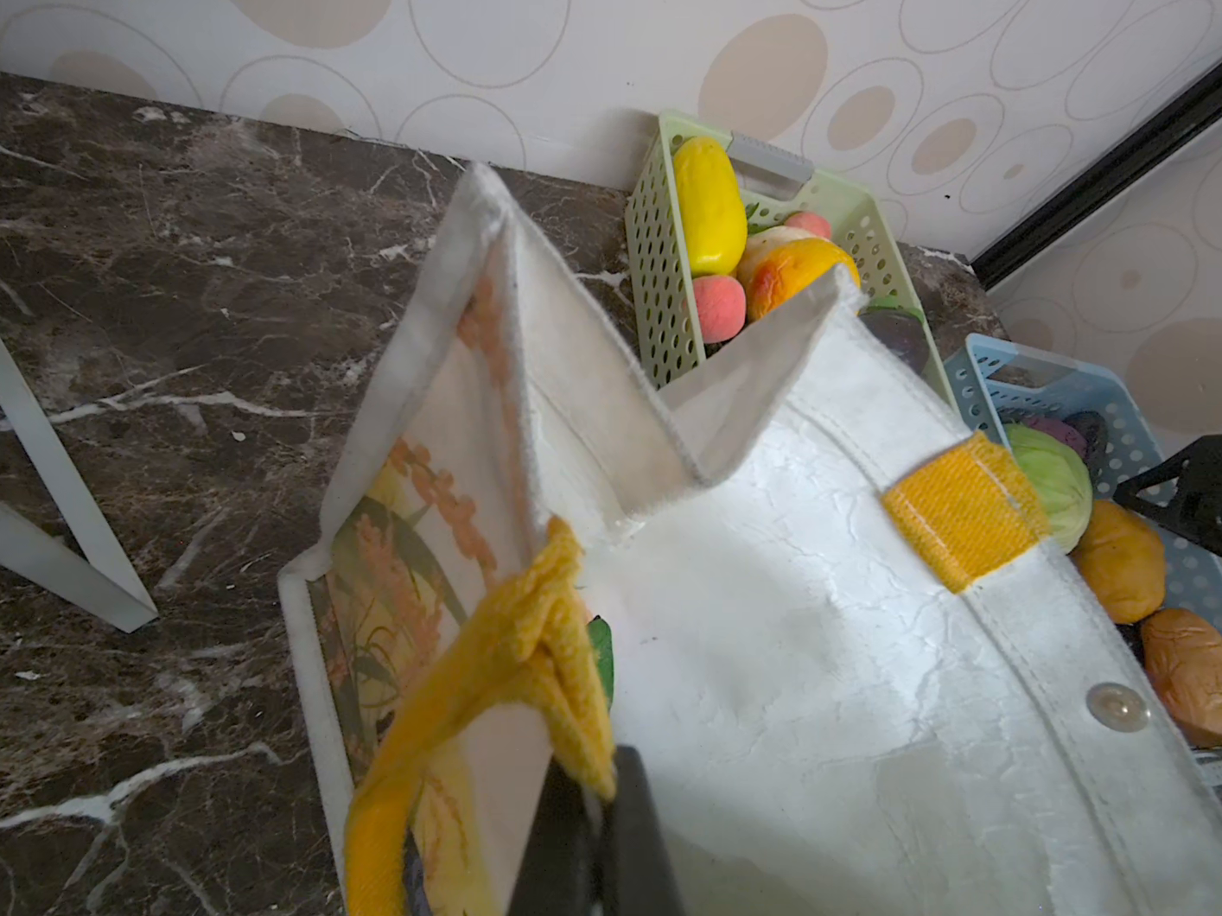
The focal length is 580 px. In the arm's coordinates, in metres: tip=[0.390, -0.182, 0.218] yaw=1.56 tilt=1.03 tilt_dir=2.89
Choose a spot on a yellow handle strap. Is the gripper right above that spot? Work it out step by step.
Yellow handle strap: pixel (520, 658)
Going straight down, the gripper lands at: (415, 806)
Gap right in the image: about -0.017 m (measured in the arm's xy plane; from this camera angle, the point appears right of the landing spot)
Gap up in the image: about 0.015 m
Image right, in the arm's axes = (cos(yaw), sin(yaw)) = (cos(1.56), sin(1.56)) = (0.011, 1.000)
Image up, in the arm's axes = (-sin(yaw), cos(yaw)) = (-1.000, 0.011)
Move = gap right * image right + gap up * image up = -0.017 * (0.011, 1.000) + 0.015 * (-1.000, 0.011) = (-0.015, -0.017) m
Target = tip + move = (0.390, -0.182) + (-0.015, -0.017) = (0.375, -0.199) m
Distance to move = sqrt((-0.015)^2 + (-0.017)^2) = 0.023 m
Lined up (within 0.02 m)? 0.023 >= 0.02, so no
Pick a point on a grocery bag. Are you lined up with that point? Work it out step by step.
Grocery bag: pixel (929, 791)
Going straight down, the gripper lands at: (415, 806)
Gap right in the image: about 0.184 m
Gap up in the image: about 0.002 m
Image right, in the arm's axes = (cos(yaw), sin(yaw)) = (cos(1.56), sin(1.56)) = (0.011, 1.000)
Image up, in the arm's axes = (-sin(yaw), cos(yaw)) = (-1.000, 0.011)
Move = gap right * image right + gap up * image up = 0.184 * (0.011, 1.000) + 0.002 * (-1.000, 0.011) = (0.000, 0.184) m
Target = tip + move = (0.390, -0.182) + (0.000, 0.184) = (0.390, 0.002) m
Distance to move = sqrt(0.000^2 + 0.184^2) = 0.184 m
Lined up (within 0.02 m)? 0.184 >= 0.02, so no
